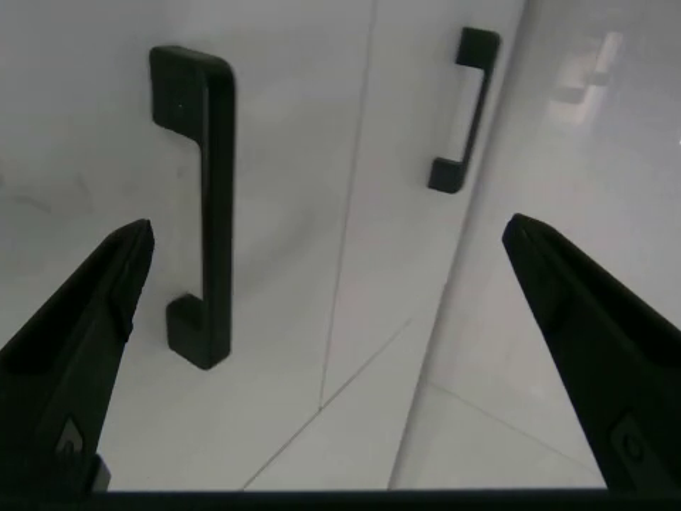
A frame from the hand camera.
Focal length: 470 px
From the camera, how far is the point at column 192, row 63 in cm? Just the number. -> 10.9
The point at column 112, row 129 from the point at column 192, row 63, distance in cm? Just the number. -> 2.6
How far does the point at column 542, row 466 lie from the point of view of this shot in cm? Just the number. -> 58.4
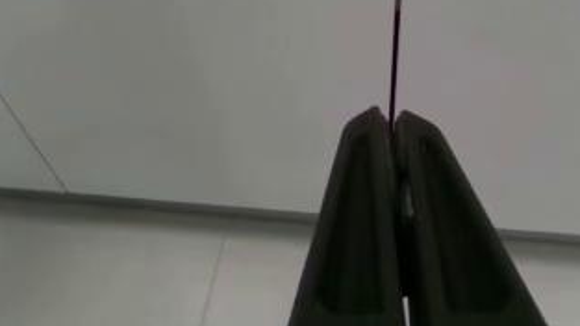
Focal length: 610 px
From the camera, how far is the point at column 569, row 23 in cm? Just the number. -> 39.6
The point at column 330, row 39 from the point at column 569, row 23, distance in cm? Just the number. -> 16.9
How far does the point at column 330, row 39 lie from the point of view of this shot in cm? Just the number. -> 45.2
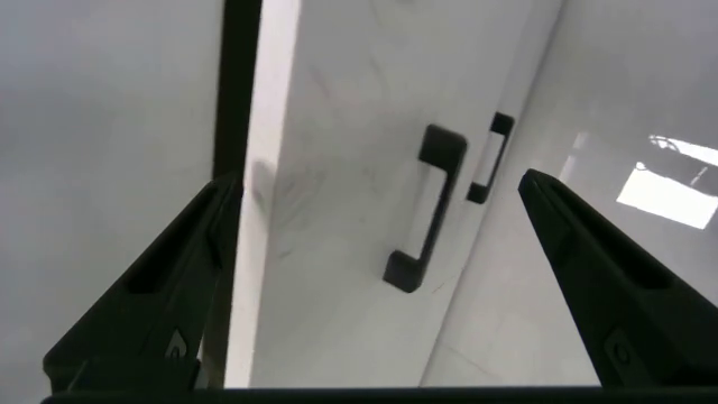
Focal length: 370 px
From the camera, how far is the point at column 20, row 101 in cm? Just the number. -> 9.6
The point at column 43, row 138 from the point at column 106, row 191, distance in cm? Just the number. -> 2.3
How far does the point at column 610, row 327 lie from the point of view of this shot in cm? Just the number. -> 8.7
